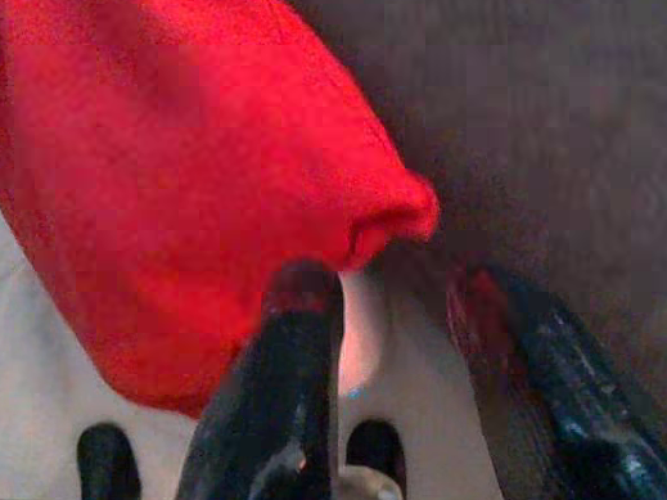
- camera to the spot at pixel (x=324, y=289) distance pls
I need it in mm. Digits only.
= 85
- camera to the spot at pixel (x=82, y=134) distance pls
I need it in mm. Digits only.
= 198
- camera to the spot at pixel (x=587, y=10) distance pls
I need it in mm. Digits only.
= 210
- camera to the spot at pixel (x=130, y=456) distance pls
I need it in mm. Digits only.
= 635
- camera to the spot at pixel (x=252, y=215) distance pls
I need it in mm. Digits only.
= 182
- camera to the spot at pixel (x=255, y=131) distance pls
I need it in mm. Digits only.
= 173
